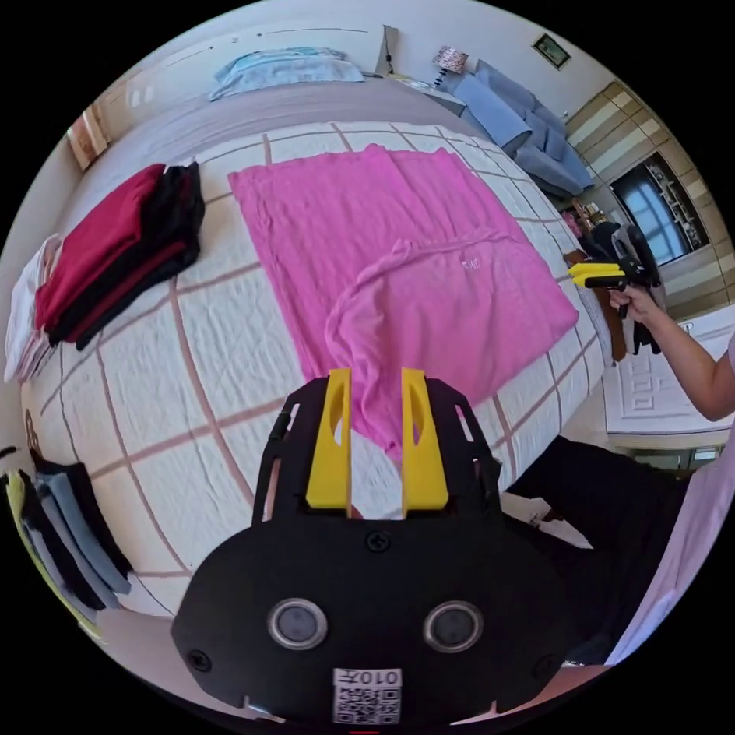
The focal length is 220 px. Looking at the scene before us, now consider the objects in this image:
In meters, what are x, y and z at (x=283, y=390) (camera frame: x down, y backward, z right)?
(0.032, -0.291, -0.118)

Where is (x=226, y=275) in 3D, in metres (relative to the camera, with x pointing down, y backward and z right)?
(-0.153, -0.297, -0.232)

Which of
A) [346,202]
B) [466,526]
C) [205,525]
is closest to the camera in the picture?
[466,526]

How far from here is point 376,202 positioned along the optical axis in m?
0.375

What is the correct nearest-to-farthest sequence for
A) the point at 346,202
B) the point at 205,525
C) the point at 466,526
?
the point at 466,526 < the point at 205,525 < the point at 346,202

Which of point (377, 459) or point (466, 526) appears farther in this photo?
point (377, 459)

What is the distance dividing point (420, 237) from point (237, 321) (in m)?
0.361

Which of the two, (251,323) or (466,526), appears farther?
(251,323)

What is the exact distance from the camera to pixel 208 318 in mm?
281

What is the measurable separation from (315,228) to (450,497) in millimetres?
421

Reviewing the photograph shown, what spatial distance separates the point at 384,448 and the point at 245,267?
36.2 centimetres

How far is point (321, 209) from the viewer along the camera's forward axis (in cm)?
35.0

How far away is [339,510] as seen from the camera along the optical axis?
0.060m

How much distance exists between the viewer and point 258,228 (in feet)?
1.032

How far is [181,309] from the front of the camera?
27.0 centimetres

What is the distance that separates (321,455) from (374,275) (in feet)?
1.053

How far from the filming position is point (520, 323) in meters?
0.383

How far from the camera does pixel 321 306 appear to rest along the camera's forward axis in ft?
1.042

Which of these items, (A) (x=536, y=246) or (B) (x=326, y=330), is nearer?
(B) (x=326, y=330)

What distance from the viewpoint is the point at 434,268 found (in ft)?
1.179

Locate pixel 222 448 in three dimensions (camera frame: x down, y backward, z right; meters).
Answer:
(0.115, -0.258, -0.210)

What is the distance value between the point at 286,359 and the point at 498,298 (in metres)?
0.409

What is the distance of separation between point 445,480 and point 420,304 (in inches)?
12.19
